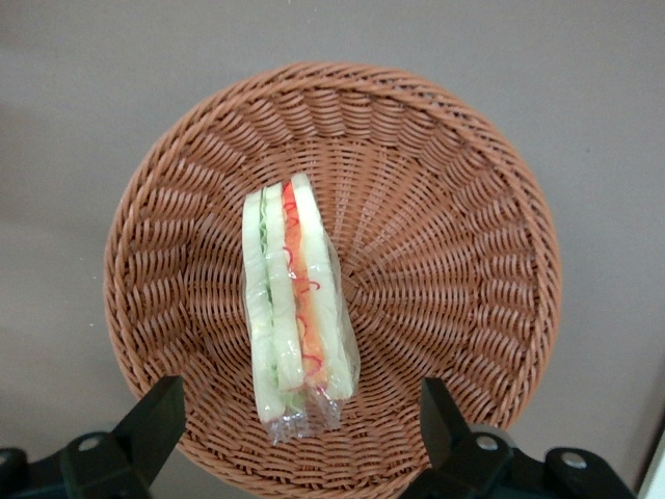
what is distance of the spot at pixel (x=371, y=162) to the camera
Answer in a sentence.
In camera coordinates, the spot at pixel (x=371, y=162) has a depth of 28.6 centimeters.
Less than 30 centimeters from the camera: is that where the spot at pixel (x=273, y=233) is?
yep
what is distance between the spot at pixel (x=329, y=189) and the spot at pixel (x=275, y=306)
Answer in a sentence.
The actual distance between the spot at pixel (x=329, y=189) and the spot at pixel (x=275, y=306) is close to 10.8 centimeters.
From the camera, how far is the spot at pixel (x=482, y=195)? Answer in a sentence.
Measured from the camera, the spot at pixel (x=482, y=195) is 26.8 centimeters away.
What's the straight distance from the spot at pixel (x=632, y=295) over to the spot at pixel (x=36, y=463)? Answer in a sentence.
The 3D distance between the spot at pixel (x=632, y=295) and the spot at pixel (x=36, y=463) comes to 37.6 centimeters.
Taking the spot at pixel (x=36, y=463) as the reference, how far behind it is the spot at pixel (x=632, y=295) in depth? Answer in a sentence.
Behind the spot at pixel (x=36, y=463), at a greater camera distance, sits the spot at pixel (x=632, y=295), by 20.9 centimeters.
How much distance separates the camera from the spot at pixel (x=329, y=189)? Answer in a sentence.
The distance from the camera to the spot at pixel (x=329, y=189) is 28.7 centimeters.
